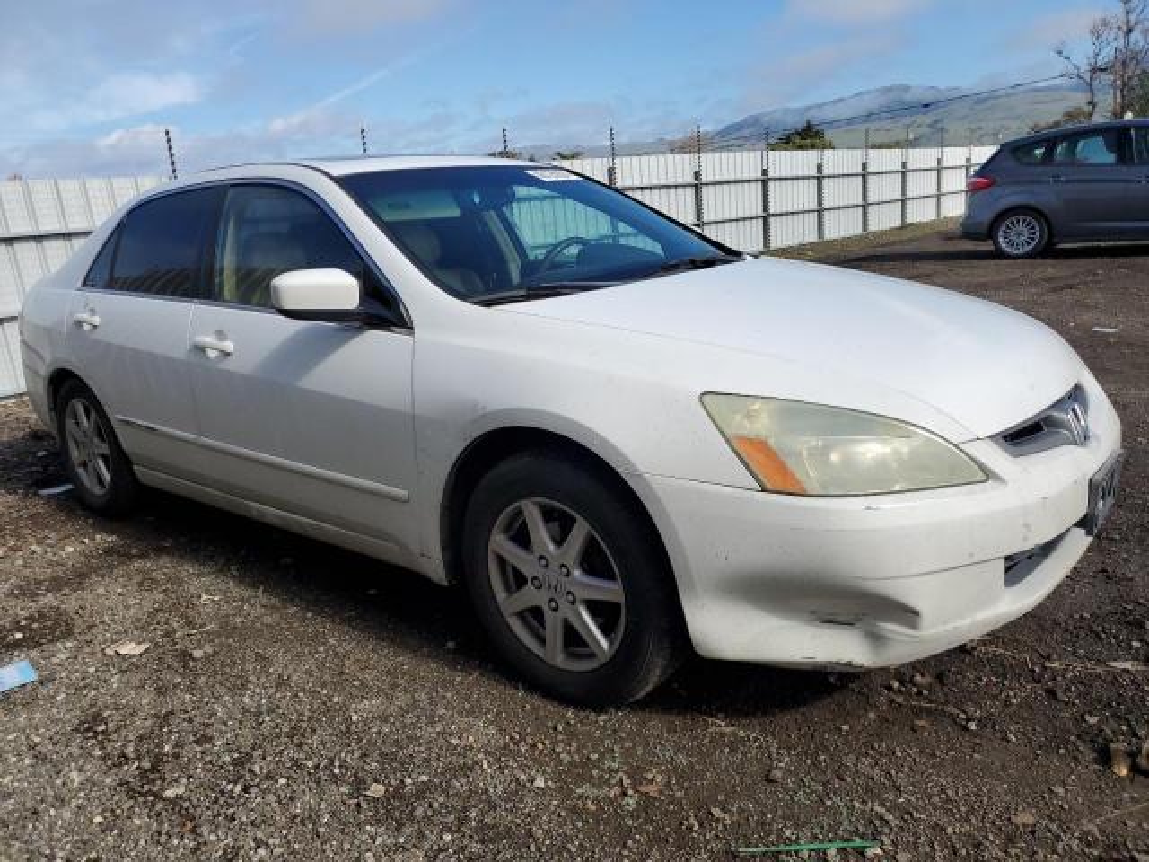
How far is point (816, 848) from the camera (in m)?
2.227
